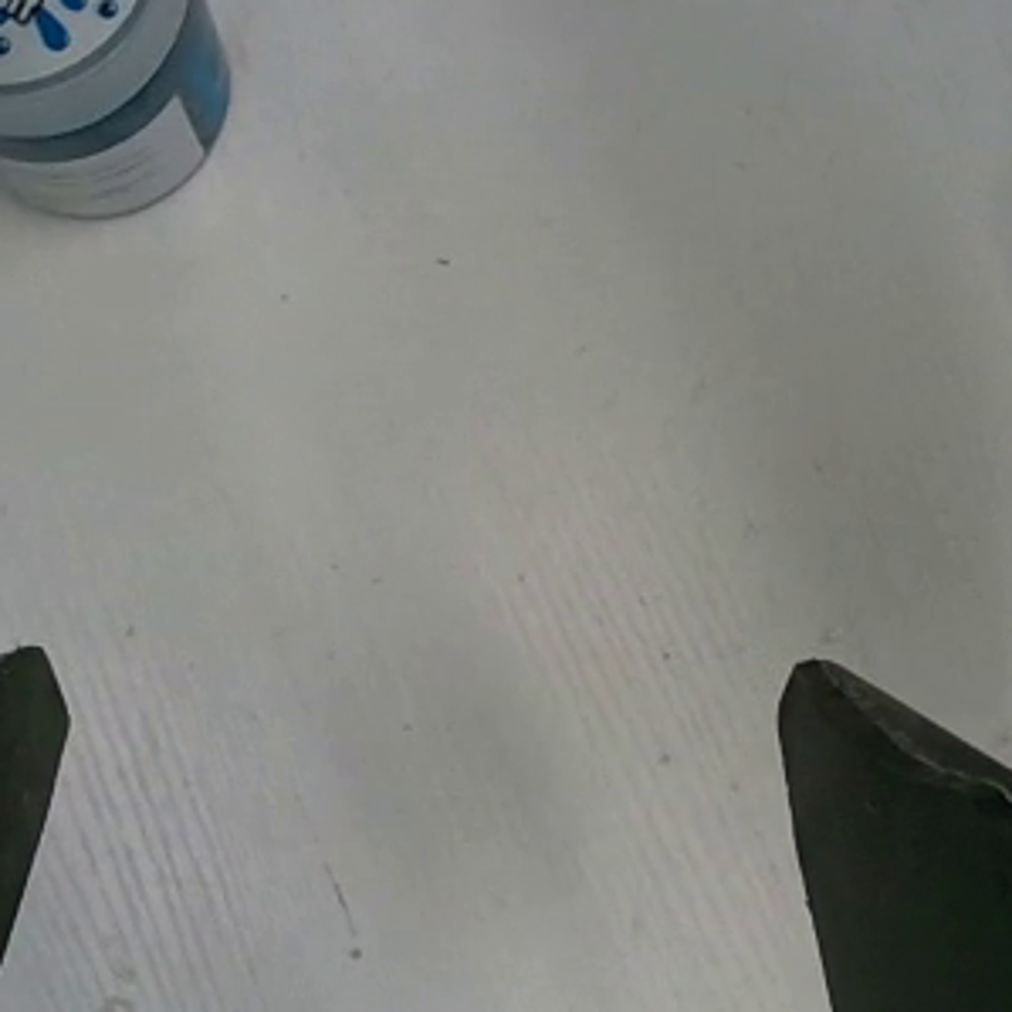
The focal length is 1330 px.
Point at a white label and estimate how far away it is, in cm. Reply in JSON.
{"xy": [123, 177], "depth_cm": 29.3}
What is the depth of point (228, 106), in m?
0.315
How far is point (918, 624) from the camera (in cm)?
31.0
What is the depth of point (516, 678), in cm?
30.7
